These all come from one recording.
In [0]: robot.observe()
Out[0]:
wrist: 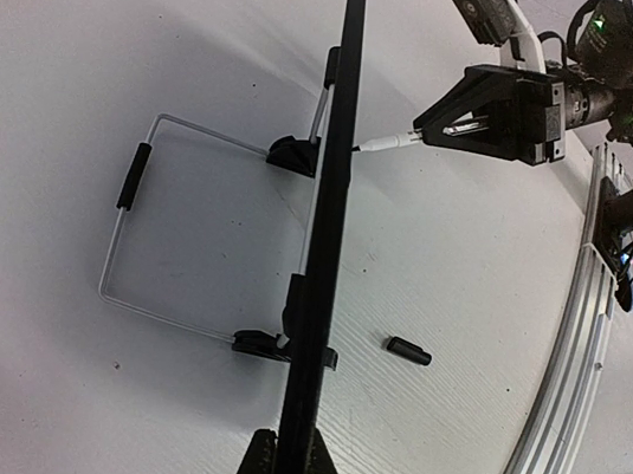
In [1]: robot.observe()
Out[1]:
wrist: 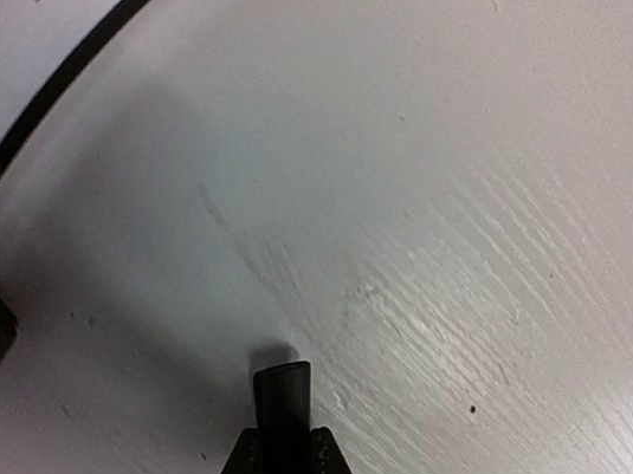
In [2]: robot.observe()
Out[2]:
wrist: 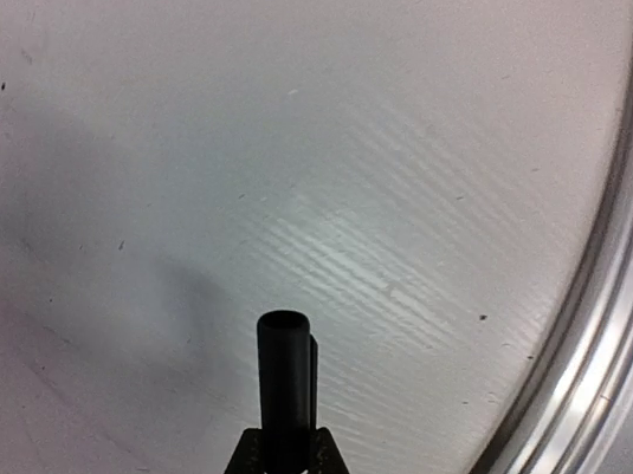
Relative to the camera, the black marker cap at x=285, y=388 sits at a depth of 3.1 inches.
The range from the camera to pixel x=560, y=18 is 7.5 inches.
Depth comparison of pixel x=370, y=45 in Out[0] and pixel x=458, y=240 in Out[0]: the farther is pixel x=370, y=45 in Out[0].
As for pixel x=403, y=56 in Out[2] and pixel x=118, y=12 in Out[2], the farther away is pixel x=403, y=56 in Out[2].
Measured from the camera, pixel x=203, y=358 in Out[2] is 5.3 inches away.
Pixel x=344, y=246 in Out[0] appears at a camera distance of 13.2 inches.
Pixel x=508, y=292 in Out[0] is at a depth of 15.9 inches.
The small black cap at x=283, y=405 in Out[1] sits 3.6 inches from the camera.
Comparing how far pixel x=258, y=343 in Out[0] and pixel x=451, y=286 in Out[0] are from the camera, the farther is pixel x=451, y=286 in Out[0].
